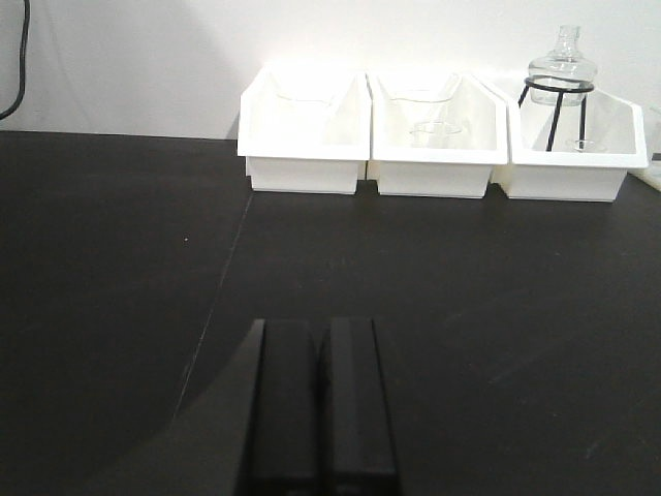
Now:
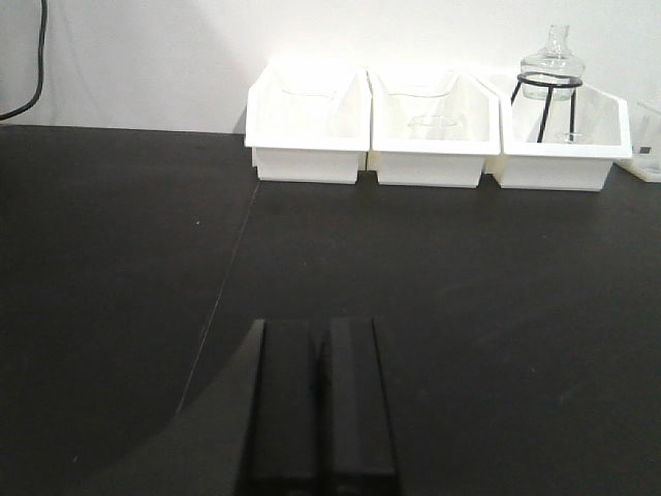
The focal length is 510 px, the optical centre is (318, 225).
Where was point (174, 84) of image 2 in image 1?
[164, 87]
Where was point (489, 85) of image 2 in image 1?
[495, 89]
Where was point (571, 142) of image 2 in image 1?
[582, 150]
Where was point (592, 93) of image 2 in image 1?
[604, 98]
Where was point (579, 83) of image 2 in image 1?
[591, 87]
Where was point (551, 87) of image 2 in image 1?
[561, 92]
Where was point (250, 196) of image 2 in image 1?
[243, 209]
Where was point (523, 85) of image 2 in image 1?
[530, 89]
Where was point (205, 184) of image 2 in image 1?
[194, 195]
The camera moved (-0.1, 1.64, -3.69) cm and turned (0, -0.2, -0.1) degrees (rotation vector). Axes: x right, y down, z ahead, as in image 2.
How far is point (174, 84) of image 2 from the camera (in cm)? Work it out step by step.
Match in image 1: (164, 87)
Lens distortion: small
Corrected for the turn = (164, 87) rotated by (0, 0.2, 0.1) degrees = (166, 87)
Shift in x = 166 - 174 = -8 px, too small to triangulate
Depth ≈ 82.3 cm
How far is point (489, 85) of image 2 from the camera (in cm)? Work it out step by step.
Match in image 1: (495, 89)
Lens distortion: small
Corrected for the turn = (495, 89) rotated by (0, 0.2, 0.1) degrees = (497, 89)
Shift in x = 497 - 489 = 8 px, too small to triangulate
Depth ≈ 70.4 cm
